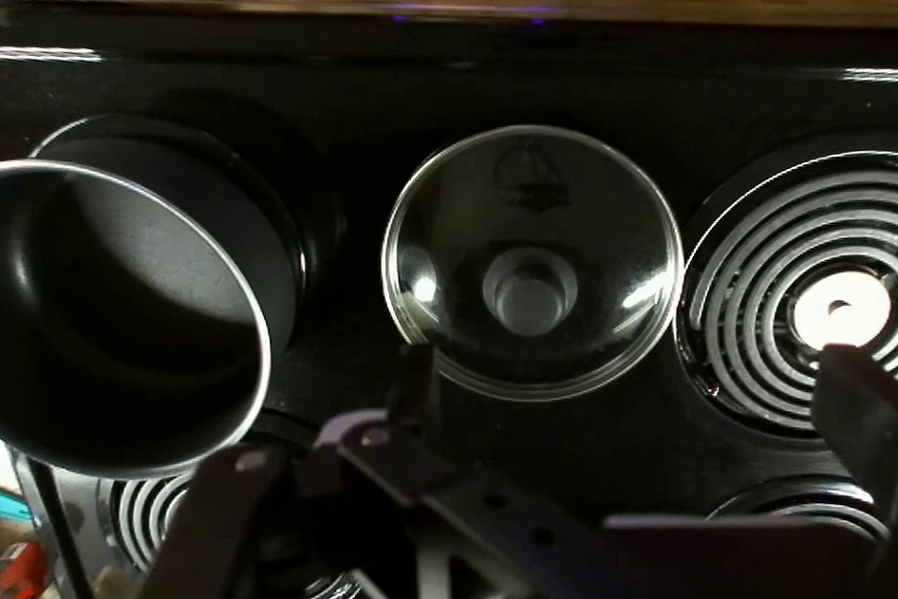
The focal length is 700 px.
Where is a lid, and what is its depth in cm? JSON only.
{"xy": [534, 218], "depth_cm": 44.1}
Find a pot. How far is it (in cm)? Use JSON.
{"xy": [87, 331], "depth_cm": 46.1}
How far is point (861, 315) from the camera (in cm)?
45.2
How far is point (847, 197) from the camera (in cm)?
42.2
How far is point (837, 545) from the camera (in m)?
0.095
